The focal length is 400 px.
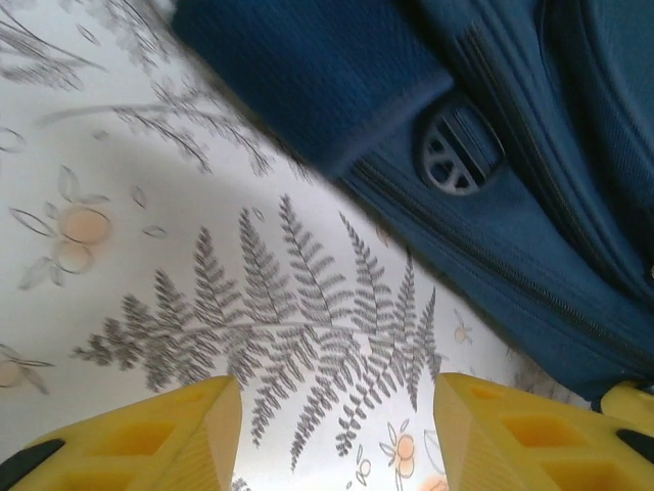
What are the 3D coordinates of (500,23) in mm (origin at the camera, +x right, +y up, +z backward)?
(54, 70, -124)

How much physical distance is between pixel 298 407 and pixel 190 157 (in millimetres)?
100

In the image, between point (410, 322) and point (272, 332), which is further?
point (410, 322)

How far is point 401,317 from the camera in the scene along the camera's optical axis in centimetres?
19.0

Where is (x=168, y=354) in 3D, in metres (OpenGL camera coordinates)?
(-0.051, -0.034, -0.125)

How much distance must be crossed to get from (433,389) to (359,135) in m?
0.131

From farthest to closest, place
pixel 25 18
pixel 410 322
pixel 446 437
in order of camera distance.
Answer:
pixel 410 322 > pixel 25 18 > pixel 446 437

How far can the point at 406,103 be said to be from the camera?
12.7 cm

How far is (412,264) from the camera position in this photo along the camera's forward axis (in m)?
0.201

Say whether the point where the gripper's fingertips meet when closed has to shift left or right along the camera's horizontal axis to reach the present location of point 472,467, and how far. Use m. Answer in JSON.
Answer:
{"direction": "right", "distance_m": 0.024}

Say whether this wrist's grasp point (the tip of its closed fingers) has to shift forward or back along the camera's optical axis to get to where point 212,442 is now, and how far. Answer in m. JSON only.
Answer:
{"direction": "back", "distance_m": 0.020}

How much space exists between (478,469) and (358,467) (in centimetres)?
10.7

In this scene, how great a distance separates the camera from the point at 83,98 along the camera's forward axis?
123 millimetres

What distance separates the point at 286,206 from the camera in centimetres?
16.2

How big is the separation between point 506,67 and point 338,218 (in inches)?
3.38

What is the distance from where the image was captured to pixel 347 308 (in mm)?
172

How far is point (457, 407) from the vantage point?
77mm

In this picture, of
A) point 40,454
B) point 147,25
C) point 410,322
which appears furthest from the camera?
point 410,322

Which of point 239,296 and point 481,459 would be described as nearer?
point 481,459

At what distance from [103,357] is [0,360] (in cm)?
2.3

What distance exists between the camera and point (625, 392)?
179mm

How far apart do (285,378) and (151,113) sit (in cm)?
10.6

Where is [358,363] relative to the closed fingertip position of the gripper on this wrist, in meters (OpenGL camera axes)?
(0.010, -0.016, -0.076)

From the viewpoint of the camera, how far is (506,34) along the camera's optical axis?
12.6 centimetres

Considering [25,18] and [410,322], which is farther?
[410,322]

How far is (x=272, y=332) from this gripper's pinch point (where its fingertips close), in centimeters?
6.0

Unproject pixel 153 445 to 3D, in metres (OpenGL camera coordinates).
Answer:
(-0.033, -0.037, -0.074)
